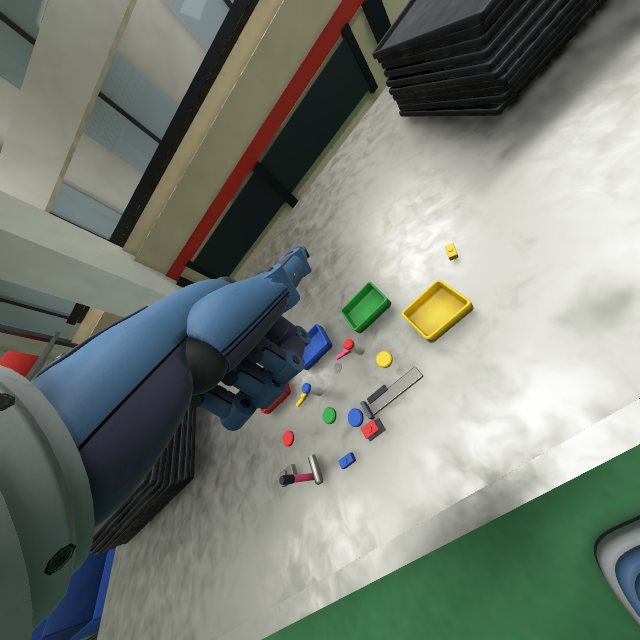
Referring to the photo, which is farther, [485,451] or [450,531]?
[485,451]

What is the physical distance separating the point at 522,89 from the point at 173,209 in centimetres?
257.9

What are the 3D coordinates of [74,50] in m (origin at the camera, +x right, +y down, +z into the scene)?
(-2.280, -2.503, 2.125)

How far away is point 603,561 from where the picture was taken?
66.0cm

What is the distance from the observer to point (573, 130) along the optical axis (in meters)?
0.50

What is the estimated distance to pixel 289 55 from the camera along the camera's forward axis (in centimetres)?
186.0

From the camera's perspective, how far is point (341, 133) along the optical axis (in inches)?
91.41

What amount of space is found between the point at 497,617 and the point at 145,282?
311.6cm

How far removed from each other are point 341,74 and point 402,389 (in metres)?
2.76

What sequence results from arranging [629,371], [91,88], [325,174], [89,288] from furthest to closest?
1. [91,88]
2. [89,288]
3. [325,174]
4. [629,371]

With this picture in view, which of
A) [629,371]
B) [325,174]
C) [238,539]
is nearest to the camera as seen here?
[629,371]

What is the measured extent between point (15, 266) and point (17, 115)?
1.74 meters

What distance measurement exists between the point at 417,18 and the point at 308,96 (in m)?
1.74

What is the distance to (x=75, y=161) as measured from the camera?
3.31 meters

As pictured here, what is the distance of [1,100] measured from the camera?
9.170 feet

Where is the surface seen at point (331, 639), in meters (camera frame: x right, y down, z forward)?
(0.057, 1.573, 1.126)

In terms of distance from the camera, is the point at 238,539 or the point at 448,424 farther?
the point at 238,539

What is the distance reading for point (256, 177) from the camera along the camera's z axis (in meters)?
2.26

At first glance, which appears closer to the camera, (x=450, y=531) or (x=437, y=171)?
(x=450, y=531)

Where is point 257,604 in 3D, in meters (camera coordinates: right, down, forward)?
(-0.157, 0.715, 0.575)

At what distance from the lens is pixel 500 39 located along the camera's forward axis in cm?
52.7

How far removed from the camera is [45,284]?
6.297 feet

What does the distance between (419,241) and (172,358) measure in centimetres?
72.0
